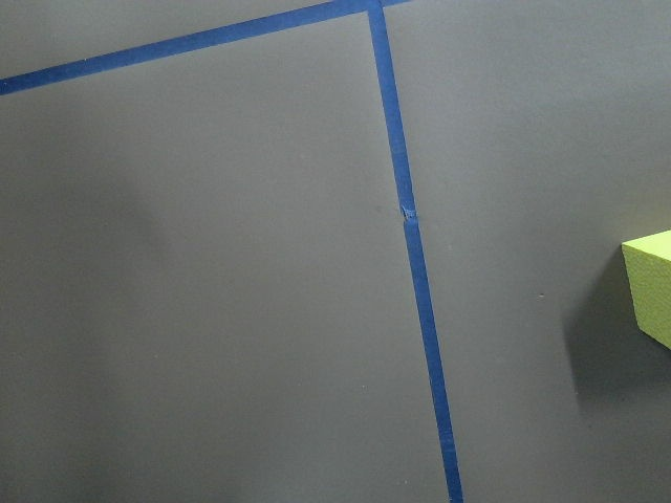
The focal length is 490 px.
Input: How far away from the viewer does the surface at (470,193) sit (inches)? Round it.
Output: 12 in from the camera.
Input: How far off is the surface at (142,442) from whoever took this picture (inches)? Round it.
Output: Approximately 14 in.
Input: Estimate the distance between the camera and the surface at (208,62). [inches] Round it.
Output: Roughly 12 in.
